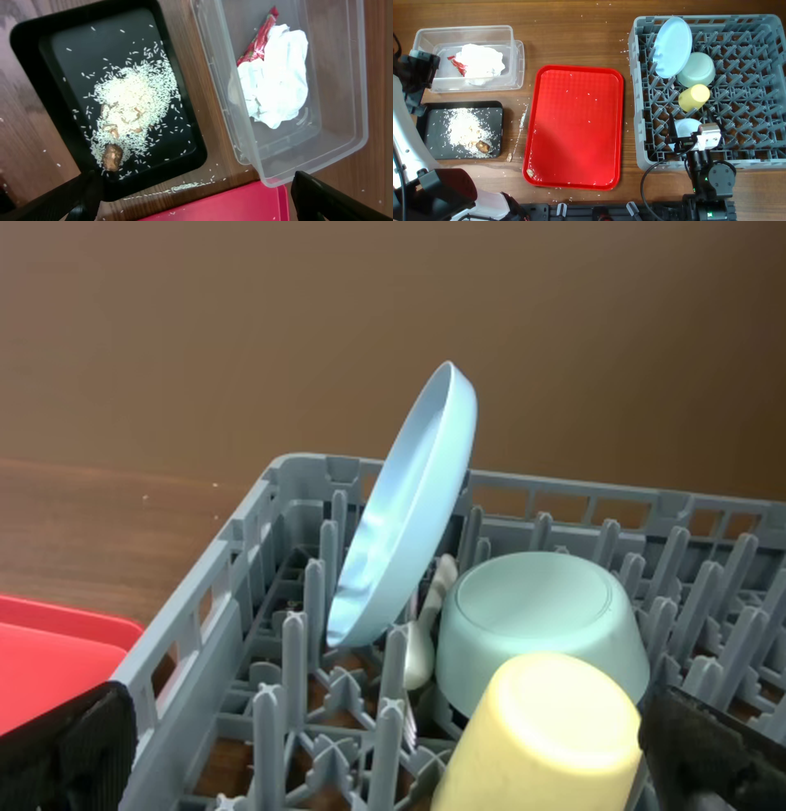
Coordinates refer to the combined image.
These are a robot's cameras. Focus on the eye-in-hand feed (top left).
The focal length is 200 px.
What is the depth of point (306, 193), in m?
0.08
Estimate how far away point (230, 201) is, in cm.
40.3
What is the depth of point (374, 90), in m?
0.42
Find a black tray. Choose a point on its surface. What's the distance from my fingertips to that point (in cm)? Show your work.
Where the fingertips would meet: at (194, 181), depth ~ 9.5 cm
Black tray: at (73, 55), depth ~ 28.5 cm
Ahead = object depth - fingertip depth = 28.5 - 9.5 = 19.0 cm
Right of the fingertips ~ -17.6 cm
Down from the fingertips ~ -11.4 cm
Distance = sqrt(ahead**2 + right**2 + down**2) = sqrt(19.0**2 + (-17.6)**2 + (-11.4)**2) = 28.3 cm
